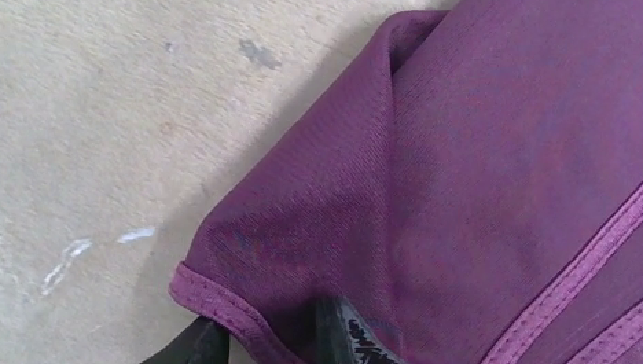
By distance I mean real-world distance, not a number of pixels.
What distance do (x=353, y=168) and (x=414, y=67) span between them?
30mm

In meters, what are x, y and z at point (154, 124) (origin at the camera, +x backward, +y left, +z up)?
(-0.144, 0.041, 0.014)

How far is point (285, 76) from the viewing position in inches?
5.86

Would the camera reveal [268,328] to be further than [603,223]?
No

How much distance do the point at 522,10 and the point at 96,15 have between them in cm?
10.4

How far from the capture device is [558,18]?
15.2 cm

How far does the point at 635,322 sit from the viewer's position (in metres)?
0.165

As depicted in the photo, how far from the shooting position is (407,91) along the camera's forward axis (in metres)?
0.146

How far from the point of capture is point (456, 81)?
0.485ft

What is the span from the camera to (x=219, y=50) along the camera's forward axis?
145 mm

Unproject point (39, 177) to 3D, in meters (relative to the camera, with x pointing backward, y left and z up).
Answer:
(-0.140, 0.068, 0.001)

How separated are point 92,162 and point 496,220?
103mm

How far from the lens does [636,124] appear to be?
15.9 centimetres

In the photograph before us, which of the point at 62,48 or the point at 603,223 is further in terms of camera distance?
the point at 603,223

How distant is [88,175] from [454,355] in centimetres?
10.5

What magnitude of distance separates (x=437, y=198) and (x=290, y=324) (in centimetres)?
4.9

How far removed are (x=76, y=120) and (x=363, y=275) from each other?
0.259 ft

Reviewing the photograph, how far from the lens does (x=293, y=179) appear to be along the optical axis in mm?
136

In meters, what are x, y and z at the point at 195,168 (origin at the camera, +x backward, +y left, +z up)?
(-0.147, 0.031, 0.003)

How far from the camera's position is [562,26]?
0.500ft
